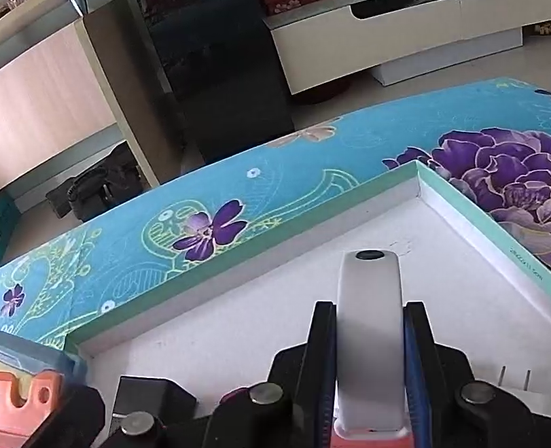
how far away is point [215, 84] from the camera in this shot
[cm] Roughly 120.7cm.
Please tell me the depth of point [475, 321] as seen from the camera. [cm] Roughly 20.3cm.
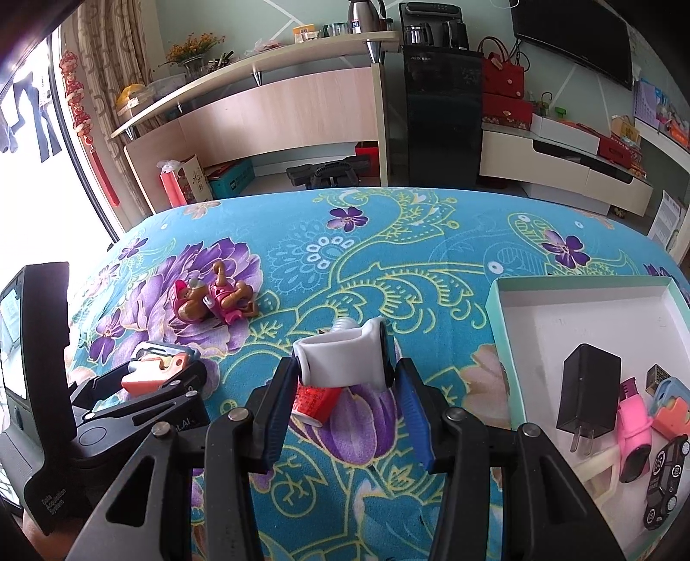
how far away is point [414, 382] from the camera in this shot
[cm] Roughly 9.6cm.
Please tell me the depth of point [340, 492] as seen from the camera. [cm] Roughly 11.7cm.
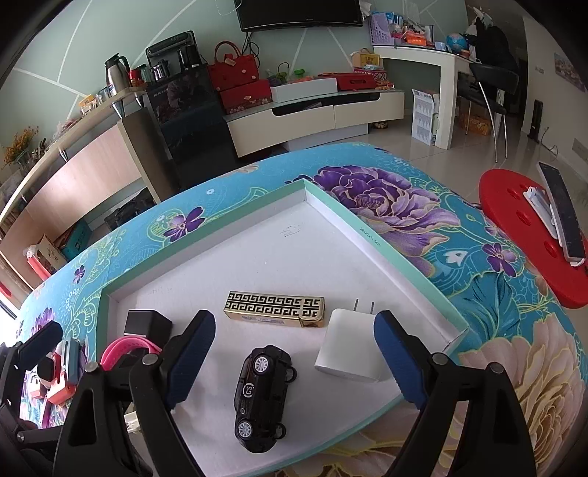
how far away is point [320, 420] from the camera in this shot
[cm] Roughly 12.0cm.
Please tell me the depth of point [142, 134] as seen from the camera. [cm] Roughly 80.8cm.
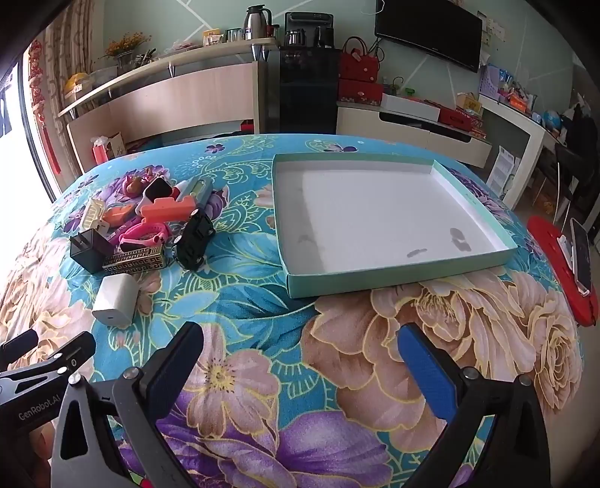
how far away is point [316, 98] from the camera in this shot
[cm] Roughly 105.7cm.
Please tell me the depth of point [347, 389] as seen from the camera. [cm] Roughly 13.9cm.
